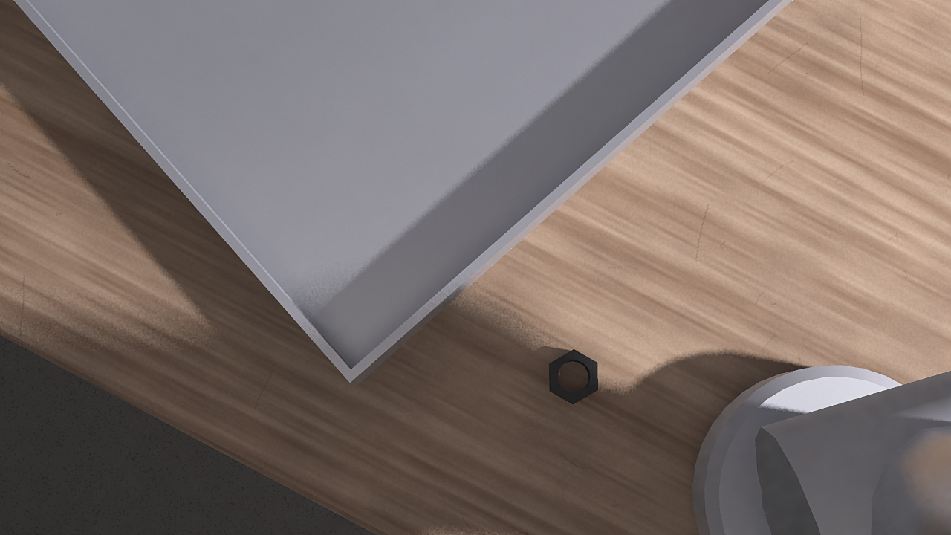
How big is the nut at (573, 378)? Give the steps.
Physical size ≈ 1.8 cm
Endpoints: (573, 349), (573, 403)
Size in pixels = 403 - 349 = 54 px
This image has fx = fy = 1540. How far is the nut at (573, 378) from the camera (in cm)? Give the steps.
Distance from the camera = focal length * physical size / size in pixels = 1540 * 1.8 / 54 = 51.3 cm
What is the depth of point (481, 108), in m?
0.54
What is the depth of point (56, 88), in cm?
53.9
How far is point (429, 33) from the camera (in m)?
0.54
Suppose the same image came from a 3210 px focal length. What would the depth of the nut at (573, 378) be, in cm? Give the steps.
Distance from the camera = focal length * physical size / size in pixels = 3210 * 1.8 / 54 = 107.0 cm
